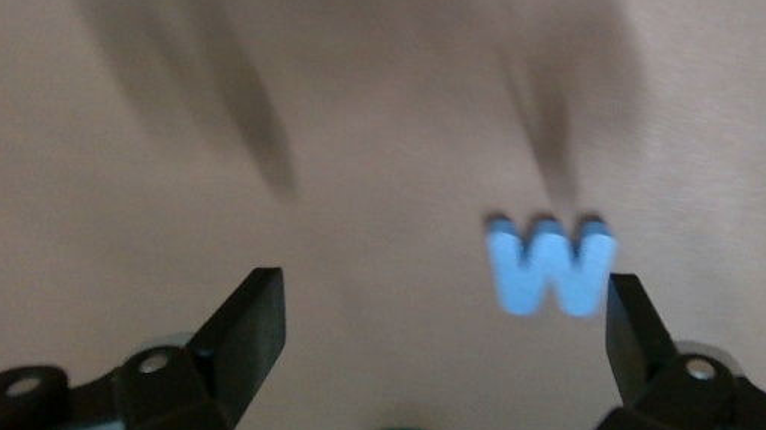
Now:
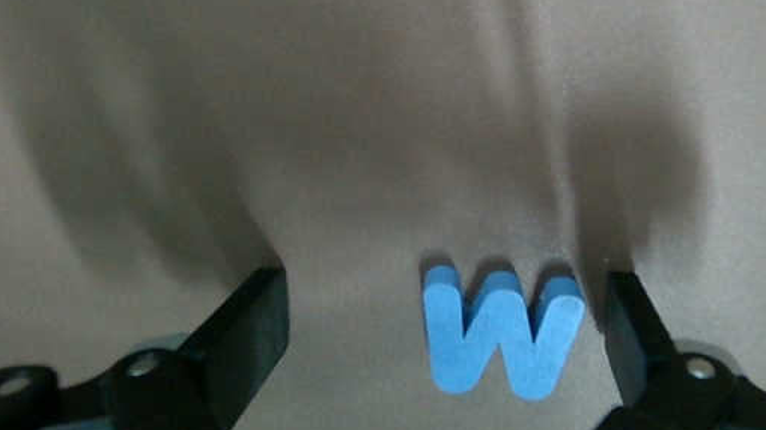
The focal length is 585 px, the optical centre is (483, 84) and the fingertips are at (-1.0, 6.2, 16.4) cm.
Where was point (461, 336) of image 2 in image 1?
[519, 271]
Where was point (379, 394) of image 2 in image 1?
[462, 319]
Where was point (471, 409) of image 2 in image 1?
[532, 327]
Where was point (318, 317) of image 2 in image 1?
[406, 262]
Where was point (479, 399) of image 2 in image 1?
[537, 318]
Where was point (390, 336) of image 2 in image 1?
[463, 272]
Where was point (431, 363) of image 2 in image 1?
[497, 293]
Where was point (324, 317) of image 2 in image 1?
[411, 262]
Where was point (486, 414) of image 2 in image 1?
[544, 330]
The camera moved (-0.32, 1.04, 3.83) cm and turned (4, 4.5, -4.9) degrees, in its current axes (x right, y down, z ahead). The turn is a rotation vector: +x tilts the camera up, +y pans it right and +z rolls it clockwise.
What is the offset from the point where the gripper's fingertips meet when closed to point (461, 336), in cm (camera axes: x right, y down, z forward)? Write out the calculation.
Match in image 1: (519, 271)
Lens distortion: small
Corrected for the turn = (519, 271) rotated by (-4, -4.5, 4.9) degrees = (455, 317)
Disparity in y = 317 − 336 = -19 px
Pixels from centre = 317 − 84 = 233 px
Depth = (focal length × move down − pixels from centre × move ahead) / disparity = (585 × 1.04 − 233 × 3.83) / (-19) = (608.4 − 892.39) / (-19) = -283.99 / (-19) = 14.9 cm
Right of the camera = (x − centre x) × depth / focal length = (461 − 483) × 14.9 / 585 = -0.6 cm
Down from the camera = (y − centre y) × depth / focal length = (336 − 84) × 14.9 / 585 = 6.4 cm
From the fingertips = (right, down, depth) − fingertips = (-0.6, 6.4, 14.9) − (-1.0, 6.2, 16.4) = (0.4, 0.2, -1.5) cm
Would the fingertips close on that exact spot? yes
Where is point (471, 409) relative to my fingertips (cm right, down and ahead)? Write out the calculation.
Match in image 1: (532, 327)
Lens distortion: small
Corrected for the turn = (532, 327) rotated by (-4, -4.5, 4.9) degrees = (463, 377)
Disparity in y = 377 − 409 = -32 px
Pixels from centre = 377 − 84 = 293 px
Depth = (focal length × move down − pixels from centre × move ahead) / disparity = (585 × 1.04 − 293 × 3.83) / (-32) = (608.4 − 1122.19) / (-32) = -513.79 / (-32) = 16.1 cm
Right of the camera = (x − centre x) × depth / focal length = (471 − 483) × 16.1 / 585 = -0.3 cm
Down from the camera = (y − centre y) × depth / focal length = (409 − 84) × 16.1 / 585 = 8.9 cm
From the fingertips = (right, down, depth) − fingertips = (-0.3, 8.9, 16.1) − (-1.0, 6.2, 16.4) = (0.7, 2.7, -0.3) cm
Would the fingertips close on that exact spot? no
